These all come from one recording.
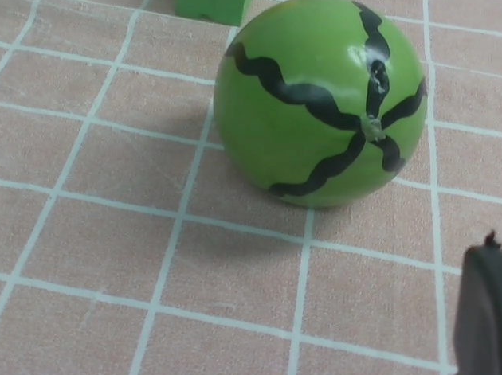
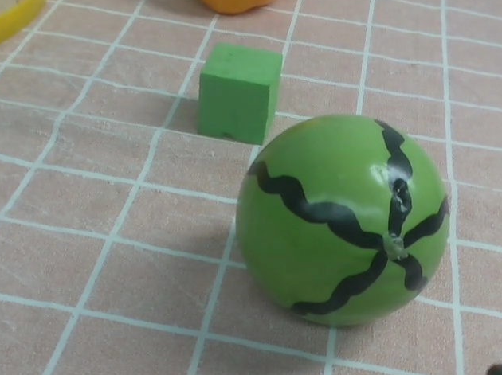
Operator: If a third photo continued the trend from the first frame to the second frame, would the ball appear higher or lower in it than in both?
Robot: Lower.
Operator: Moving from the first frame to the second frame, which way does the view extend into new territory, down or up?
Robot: Up.
